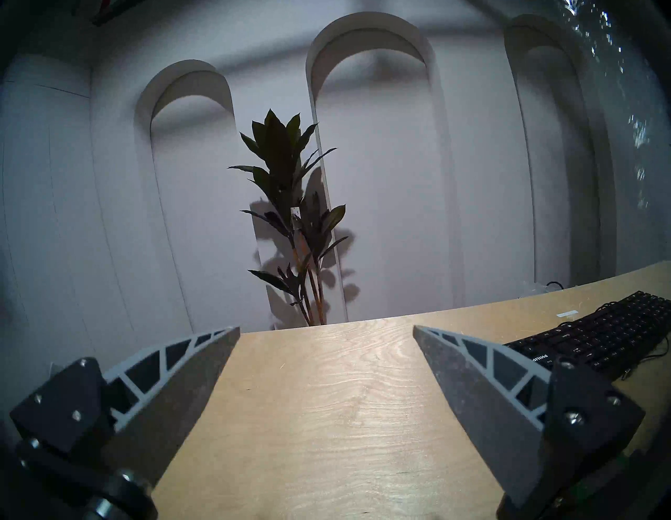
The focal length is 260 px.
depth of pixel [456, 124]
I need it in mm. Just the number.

1473

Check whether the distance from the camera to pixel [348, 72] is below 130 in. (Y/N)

Y

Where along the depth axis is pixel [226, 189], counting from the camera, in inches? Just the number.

73.4

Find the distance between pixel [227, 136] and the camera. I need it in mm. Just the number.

1790

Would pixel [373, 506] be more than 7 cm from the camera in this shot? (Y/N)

Y

